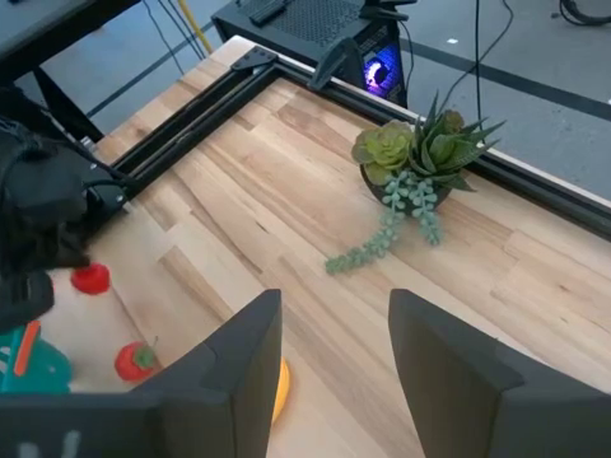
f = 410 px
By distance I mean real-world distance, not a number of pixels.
Quick check: how far is point (355, 64) from point (364, 104)? approximately 4.4 inches
Quick check: how far is point (595, 227) from point (302, 369)? approximately 12.0 inches
Quick check: how far is point (523, 316) from point (134, 45)? approximately 121.0 inches
Could you figure out which of point (270, 222) and point (134, 45) is farther away? point (134, 45)
What's the camera's distance to point (523, 316)? approximately 14.3 inches
